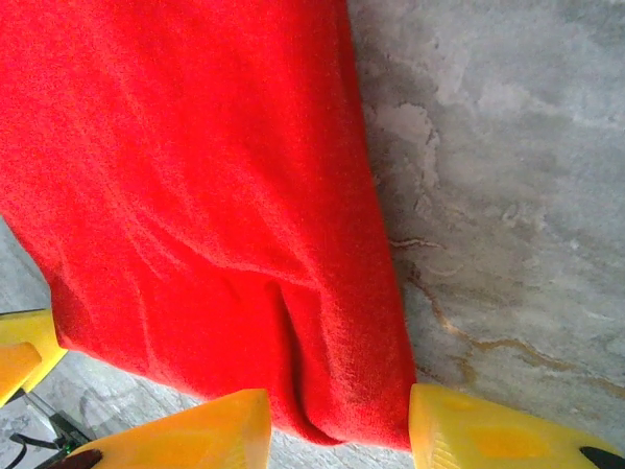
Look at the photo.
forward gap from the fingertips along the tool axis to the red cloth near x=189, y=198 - 4.6 centimeters
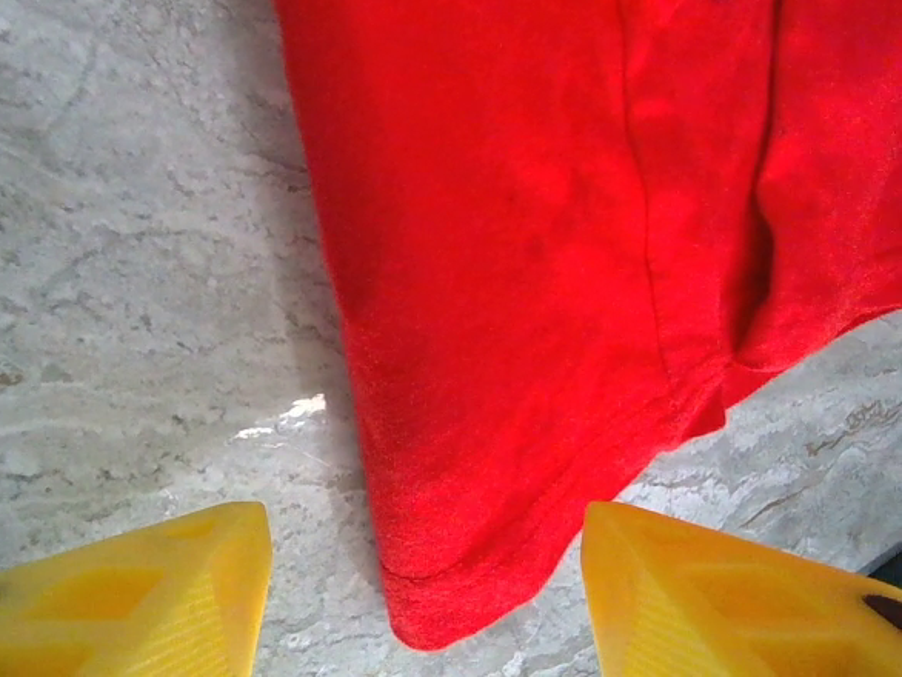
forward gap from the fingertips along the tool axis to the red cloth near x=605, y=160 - 6.6 centimeters
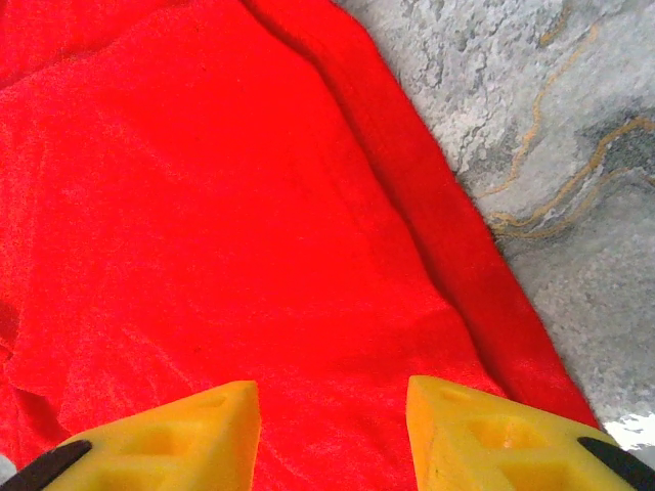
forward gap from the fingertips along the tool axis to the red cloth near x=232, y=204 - 7.9 centimeters
